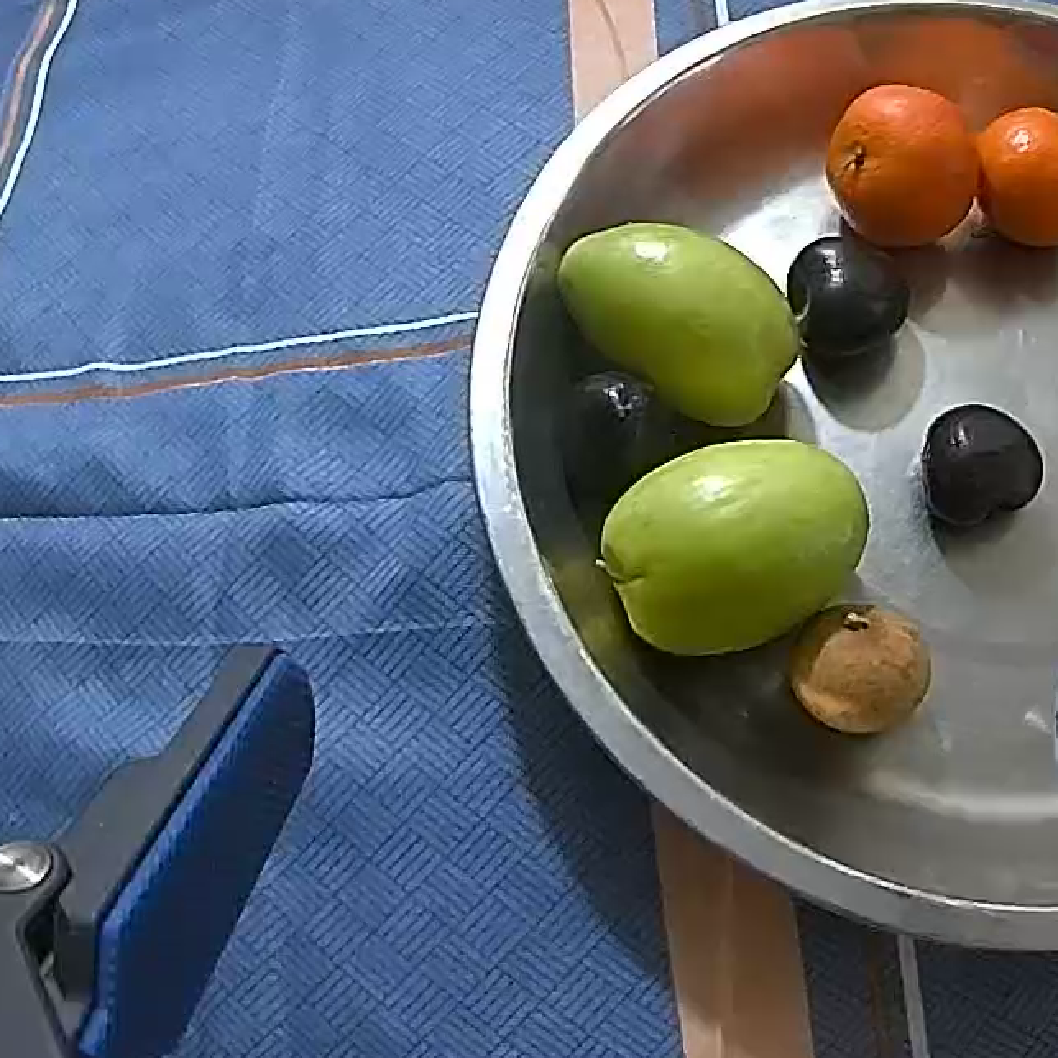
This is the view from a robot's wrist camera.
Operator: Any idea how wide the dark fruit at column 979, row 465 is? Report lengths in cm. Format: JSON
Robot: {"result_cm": 2.6}
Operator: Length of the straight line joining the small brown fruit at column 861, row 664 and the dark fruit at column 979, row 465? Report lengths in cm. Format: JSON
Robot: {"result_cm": 5.2}
